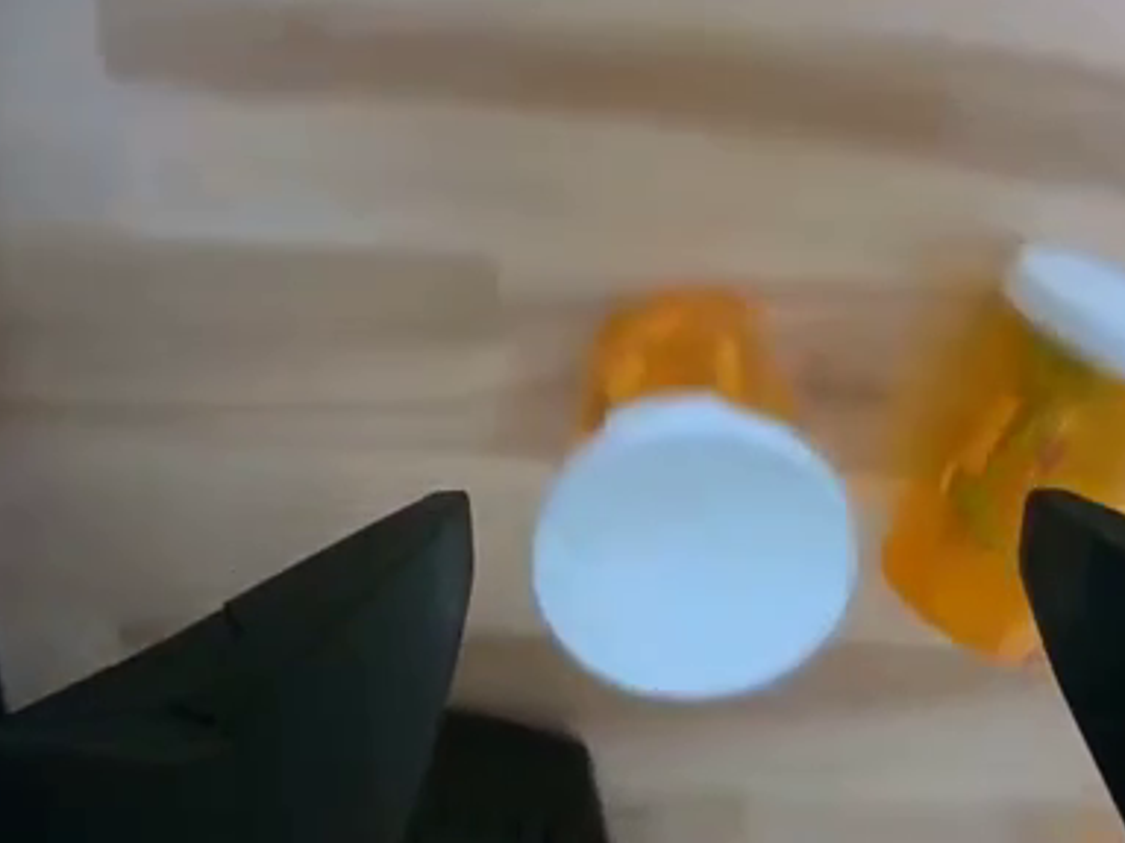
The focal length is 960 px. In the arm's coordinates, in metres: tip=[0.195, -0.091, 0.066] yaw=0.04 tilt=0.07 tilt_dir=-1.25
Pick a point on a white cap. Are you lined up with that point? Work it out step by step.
White cap: pixel (694, 538)
Where the gripper would land: (738, 436)
Gap right in the image ~ -0.006 m
Gap up in the image ~ -0.015 m
Image right, in the arm's axes = (cos(yaw), sin(yaw)) = (cos(0.04), sin(0.04)) = (0.999, 0.040)
Image up, in the arm's axes = (-sin(yaw), cos(yaw)) = (-0.040, 0.999)
Move = gap right * image right + gap up * image up = -0.006 * (0.999, 0.040) + (-0.015) * (-0.040, 0.999) = (-0.005, -0.015) m
New position = tip + move = (0.195, -0.091) + (-0.005, -0.015) = (0.190, -0.106) m
Length of the move = sqrt((-0.005)**2 + (-0.015)**2) = 0.016 m
Lined up (within 0.02 m)? 0.016 < 0.02, so yes
